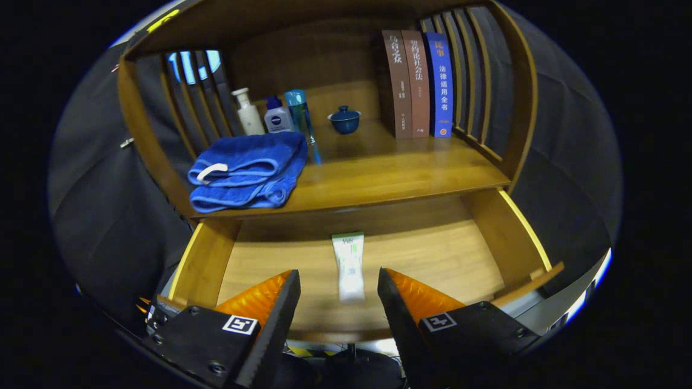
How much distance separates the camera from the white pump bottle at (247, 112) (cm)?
About 35.0 centimeters.
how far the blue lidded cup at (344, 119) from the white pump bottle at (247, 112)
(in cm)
About 21.0 centimeters.
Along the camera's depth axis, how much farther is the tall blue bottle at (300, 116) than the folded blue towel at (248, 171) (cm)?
About 10.6 centimeters.
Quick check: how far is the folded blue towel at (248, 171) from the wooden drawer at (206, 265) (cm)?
About 19.7 centimeters.
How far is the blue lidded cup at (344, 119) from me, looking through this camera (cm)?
About 38.4 centimeters.
